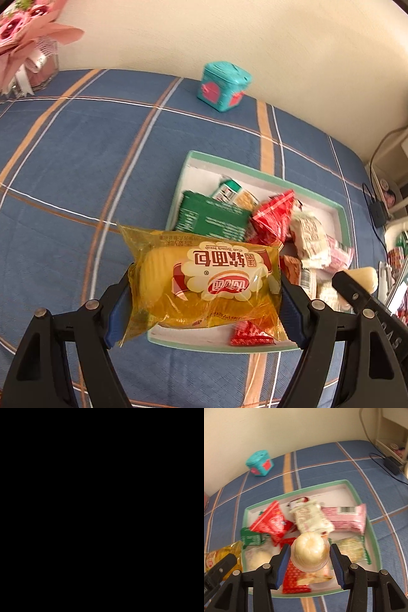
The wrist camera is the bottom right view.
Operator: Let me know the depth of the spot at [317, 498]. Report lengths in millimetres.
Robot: It's roughly 267 millimetres from the lens.
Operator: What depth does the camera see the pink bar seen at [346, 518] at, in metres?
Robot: Its depth is about 0.183 metres.
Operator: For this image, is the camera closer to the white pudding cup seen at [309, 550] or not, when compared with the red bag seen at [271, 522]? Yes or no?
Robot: yes
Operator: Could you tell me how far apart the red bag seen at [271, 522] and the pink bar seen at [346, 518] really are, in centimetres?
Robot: It comes to 13.9 centimetres.
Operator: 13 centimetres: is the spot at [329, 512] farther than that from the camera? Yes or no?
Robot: yes
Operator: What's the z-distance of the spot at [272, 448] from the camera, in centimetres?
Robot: Close to 42.1 centimetres.
